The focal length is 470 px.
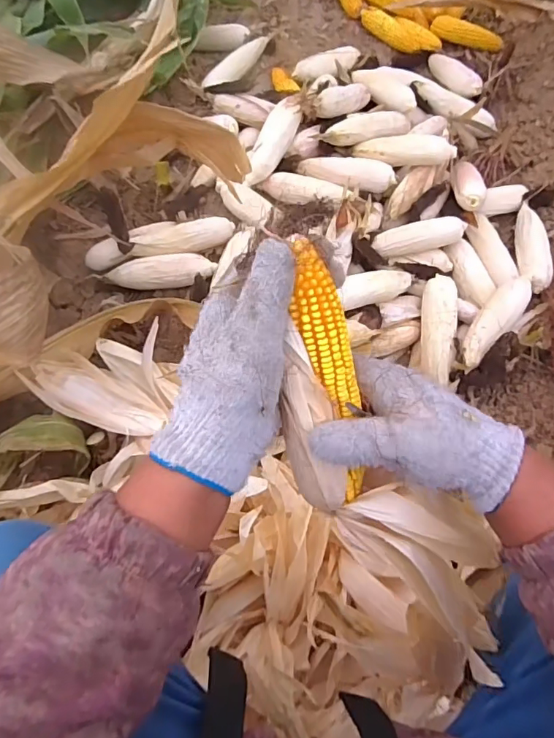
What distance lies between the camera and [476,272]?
88.7cm

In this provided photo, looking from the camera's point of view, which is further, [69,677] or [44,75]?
[44,75]

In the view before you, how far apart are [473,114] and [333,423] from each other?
95.7 cm

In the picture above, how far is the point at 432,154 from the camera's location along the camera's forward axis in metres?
0.860

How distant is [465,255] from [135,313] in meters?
0.632

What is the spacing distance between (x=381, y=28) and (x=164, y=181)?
0.761 meters

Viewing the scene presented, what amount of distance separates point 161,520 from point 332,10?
1415 mm

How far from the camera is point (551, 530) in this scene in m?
0.293

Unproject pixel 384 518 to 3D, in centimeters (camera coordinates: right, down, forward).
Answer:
(7.7, 10.6, 34.3)

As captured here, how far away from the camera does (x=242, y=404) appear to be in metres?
0.278

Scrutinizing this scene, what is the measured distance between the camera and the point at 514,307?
79.3 cm

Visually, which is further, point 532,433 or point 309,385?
point 532,433

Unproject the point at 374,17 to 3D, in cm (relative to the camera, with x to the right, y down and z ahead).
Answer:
(25.4, -91.8, 116.3)

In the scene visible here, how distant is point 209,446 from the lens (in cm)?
28.1

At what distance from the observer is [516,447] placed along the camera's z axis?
0.306 m

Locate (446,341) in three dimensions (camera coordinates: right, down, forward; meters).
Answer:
(0.295, -0.049, 0.806)

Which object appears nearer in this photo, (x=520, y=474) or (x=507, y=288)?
(x=520, y=474)

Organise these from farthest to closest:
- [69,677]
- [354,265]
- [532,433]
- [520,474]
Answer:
[354,265] → [532,433] → [520,474] → [69,677]

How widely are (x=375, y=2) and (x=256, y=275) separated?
1281 mm

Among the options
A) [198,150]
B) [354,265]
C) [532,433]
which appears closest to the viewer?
[198,150]

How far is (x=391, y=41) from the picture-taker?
1.170m

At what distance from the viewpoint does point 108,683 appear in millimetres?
255

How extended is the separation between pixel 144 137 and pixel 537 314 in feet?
2.439
